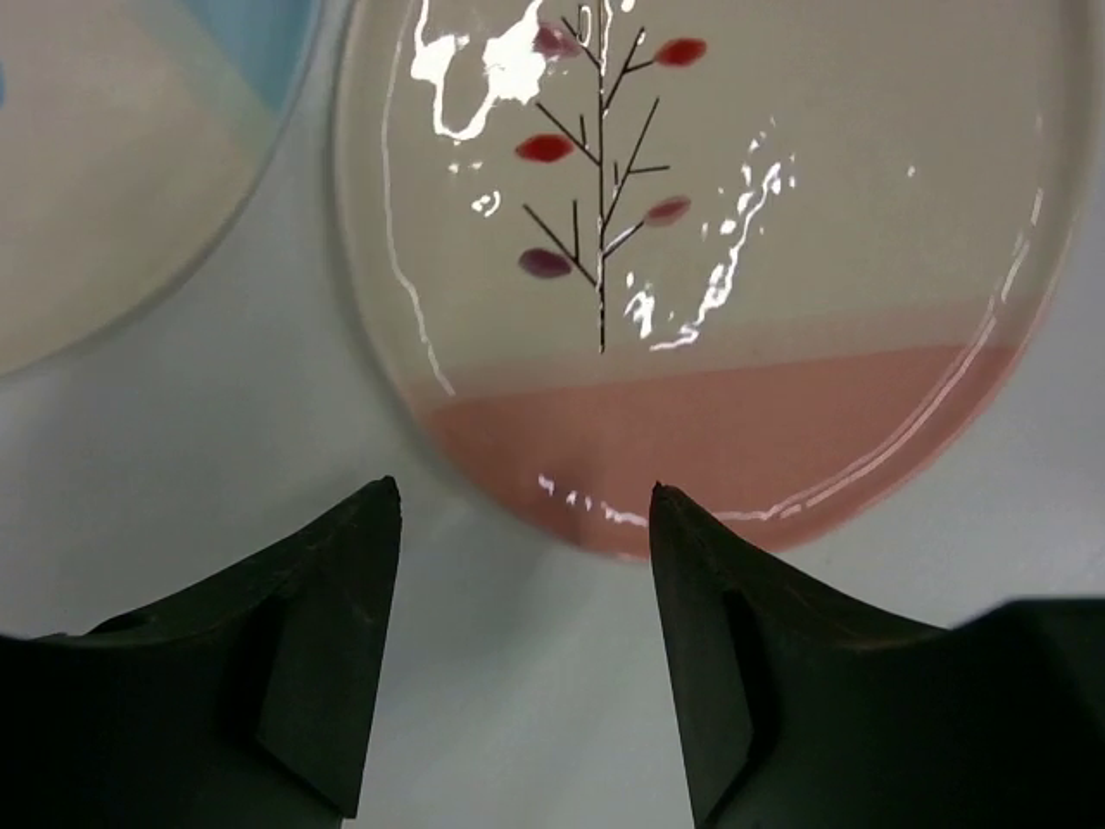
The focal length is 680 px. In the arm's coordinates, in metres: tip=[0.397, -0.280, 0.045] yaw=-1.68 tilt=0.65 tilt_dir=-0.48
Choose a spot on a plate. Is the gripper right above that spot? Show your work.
Plate: at (731, 251)
Going straight down, the gripper lands at: (505, 461)
Gap right in the image ≈ 0.061 m
Gap up in the image ≈ 0.051 m
Image right, in the arm's axes = (cos(yaw), sin(yaw)) = (cos(-1.68), sin(-1.68)) = (-0.109, -0.994)
Image up, in the arm's axes = (-sin(yaw), cos(yaw)) = (0.994, -0.109)
Move = gap right × image right + gap up × image up = 0.061 × (-0.109, -0.994) + 0.051 × (0.994, -0.109) = (0.044, -0.066) m
Goal = tip + move = (0.397, -0.280) + (0.044, -0.066) = (0.441, -0.346) m
Length of the move = √(0.044² + (-0.066)²) = 0.079 m
Lined up (within 0.02 m)? 0.079 ≥ 0.02, so no
